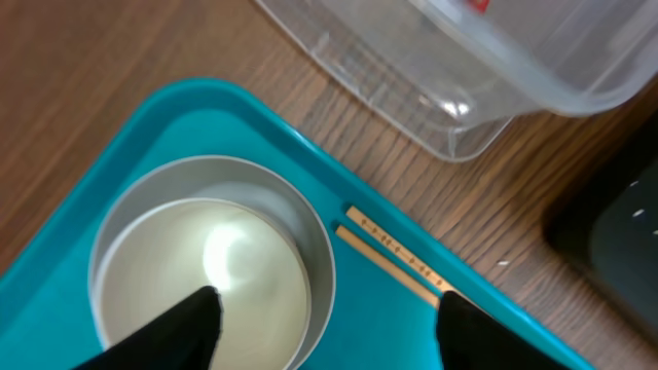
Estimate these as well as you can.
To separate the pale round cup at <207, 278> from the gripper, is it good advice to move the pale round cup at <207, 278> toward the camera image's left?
yes

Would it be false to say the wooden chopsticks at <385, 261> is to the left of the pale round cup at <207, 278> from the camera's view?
yes

